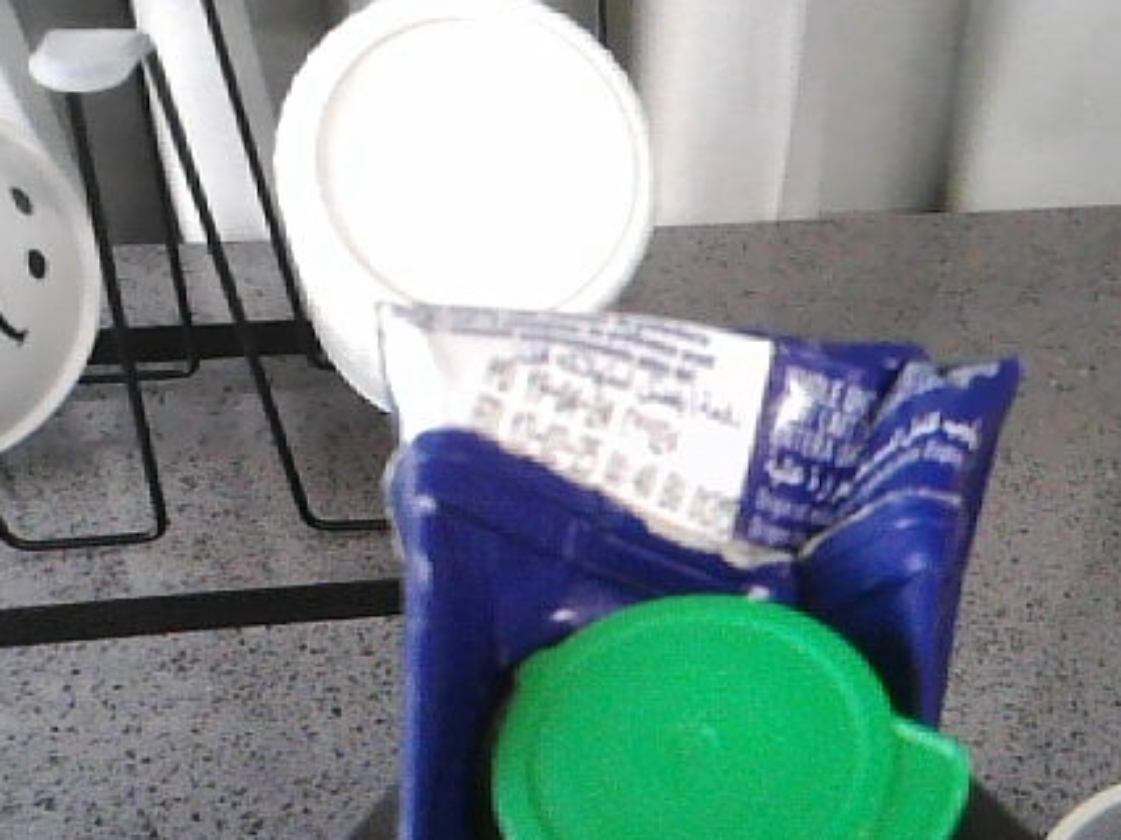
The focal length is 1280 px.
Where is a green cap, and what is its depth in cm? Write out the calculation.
Position in the image: (715, 788)
Edges: (494, 780), (967, 780)
Span in pixels = 967 - 494 = 473 px
Real span ≈ 3.2 cm
Depth = focal length * real span / span in pixels = 1280 * 3.2 / 473 = 8.7 cm
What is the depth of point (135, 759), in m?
0.326
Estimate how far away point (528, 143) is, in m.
0.254
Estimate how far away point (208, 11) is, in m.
0.386
